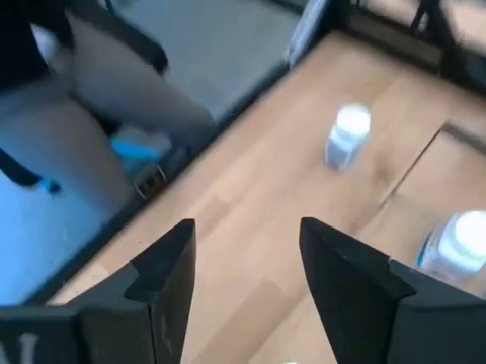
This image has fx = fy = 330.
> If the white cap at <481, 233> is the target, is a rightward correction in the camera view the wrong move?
No
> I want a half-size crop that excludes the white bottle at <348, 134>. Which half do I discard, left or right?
Right
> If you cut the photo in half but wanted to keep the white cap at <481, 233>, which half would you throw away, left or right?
Left
